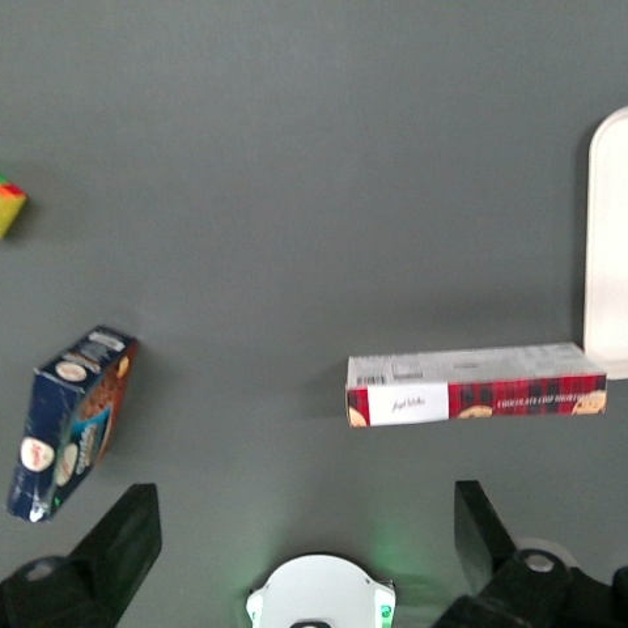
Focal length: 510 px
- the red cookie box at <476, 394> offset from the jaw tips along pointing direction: 29.2 cm.
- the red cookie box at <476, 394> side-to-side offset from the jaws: Right 13.9 cm.
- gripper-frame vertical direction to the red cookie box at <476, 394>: Down.
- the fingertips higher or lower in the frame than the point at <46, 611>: Higher.
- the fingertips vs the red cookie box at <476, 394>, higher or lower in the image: Lower.
